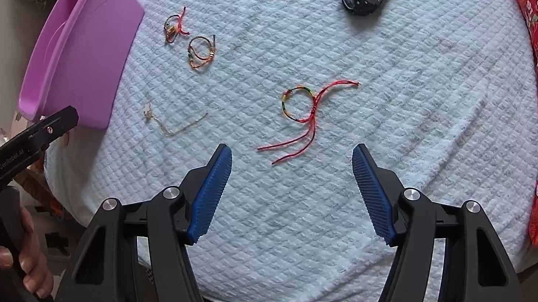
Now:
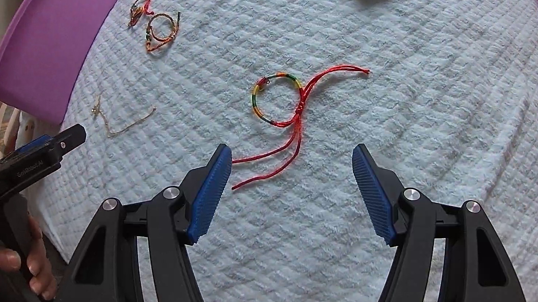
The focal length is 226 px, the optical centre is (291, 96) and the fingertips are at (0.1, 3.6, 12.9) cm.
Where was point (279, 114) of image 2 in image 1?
[300, 114]
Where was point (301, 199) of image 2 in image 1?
[316, 167]
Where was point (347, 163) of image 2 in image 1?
[344, 144]
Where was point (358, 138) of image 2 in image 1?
[350, 128]
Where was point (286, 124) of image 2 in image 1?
[305, 120]
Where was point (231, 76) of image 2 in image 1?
[265, 88]
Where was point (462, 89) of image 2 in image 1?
[425, 94]
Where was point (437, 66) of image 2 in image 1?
[408, 77]
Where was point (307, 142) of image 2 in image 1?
[318, 131]
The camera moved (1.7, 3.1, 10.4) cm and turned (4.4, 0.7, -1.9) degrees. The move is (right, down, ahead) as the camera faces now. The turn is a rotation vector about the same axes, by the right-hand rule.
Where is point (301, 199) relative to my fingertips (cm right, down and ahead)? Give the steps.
In image 1: (316, 167)
Lens distortion: too large to triangulate
Depth ≈ 16.5 cm
Right of the camera ≈ 0.8 cm
Down from the camera ≈ 8.1 cm
From the fingertips = (right, down, depth) - fingertips = (0.8, 8.1, 16.5) - (0.1, 3.6, 12.9) = (0.7, 4.5, 3.6) cm
Between the fingers? no
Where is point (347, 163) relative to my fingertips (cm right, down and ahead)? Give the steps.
In image 1: (344, 144)
Lens distortion: small
Without the rotation = (344, 144) rotated by (-4.4, -0.7, 1.9) degrees = (340, 164)
Parallax in x = 340 - 347 = -7 px, too small to triangulate
Depth ≈ 17.0 cm
Right of the camera ≈ 4.5 cm
Down from the camera ≈ 5.3 cm
From the fingertips = (right, down, depth) - fingertips = (4.5, 5.3, 17.0) - (0.1, 3.6, 12.9) = (4.4, 1.7, 4.1) cm
Between the fingers? no
